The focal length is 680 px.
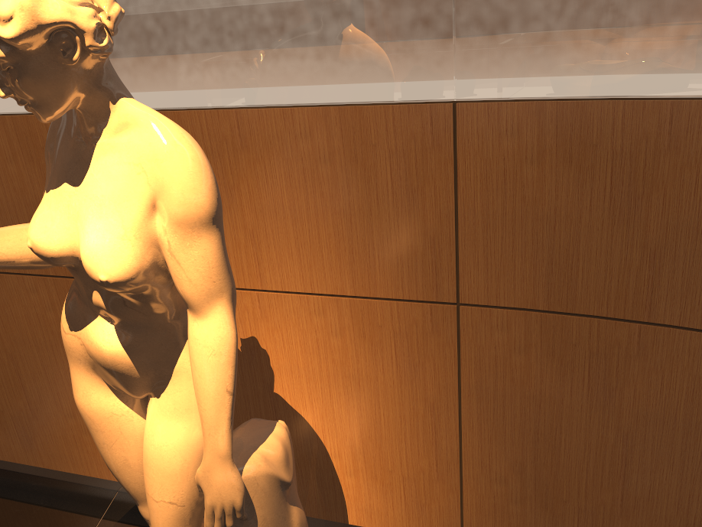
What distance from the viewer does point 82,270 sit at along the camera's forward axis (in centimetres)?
122

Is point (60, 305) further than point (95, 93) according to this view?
Yes

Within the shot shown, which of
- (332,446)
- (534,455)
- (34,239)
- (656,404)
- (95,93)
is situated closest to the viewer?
(95,93)

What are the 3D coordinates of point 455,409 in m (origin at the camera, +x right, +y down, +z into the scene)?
(0.29, 0.41, 1.88)

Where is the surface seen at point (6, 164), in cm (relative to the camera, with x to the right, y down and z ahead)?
(-103, -30, 202)

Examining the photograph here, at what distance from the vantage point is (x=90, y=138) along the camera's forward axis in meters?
1.13

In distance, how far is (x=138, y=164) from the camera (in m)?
1.10

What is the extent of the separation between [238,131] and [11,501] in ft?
5.93

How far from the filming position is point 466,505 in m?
2.01

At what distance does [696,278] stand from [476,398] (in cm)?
64

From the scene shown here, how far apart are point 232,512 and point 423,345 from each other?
771 millimetres

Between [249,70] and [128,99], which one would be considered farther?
[249,70]

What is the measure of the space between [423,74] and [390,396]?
90 centimetres

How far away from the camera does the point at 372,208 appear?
5.63ft

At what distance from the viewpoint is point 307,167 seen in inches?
67.8

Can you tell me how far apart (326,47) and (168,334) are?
0.76 meters

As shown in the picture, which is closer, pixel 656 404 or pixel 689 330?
pixel 689 330

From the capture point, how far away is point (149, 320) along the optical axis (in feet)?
4.23

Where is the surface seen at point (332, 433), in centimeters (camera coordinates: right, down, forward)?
(-6, 52, 206)

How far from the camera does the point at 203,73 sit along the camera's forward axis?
5.60 feet

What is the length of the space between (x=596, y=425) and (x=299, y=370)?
825 millimetres

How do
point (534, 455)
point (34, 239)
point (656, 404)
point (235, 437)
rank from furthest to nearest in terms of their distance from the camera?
1. point (534, 455)
2. point (656, 404)
3. point (235, 437)
4. point (34, 239)

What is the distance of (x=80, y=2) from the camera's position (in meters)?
1.00
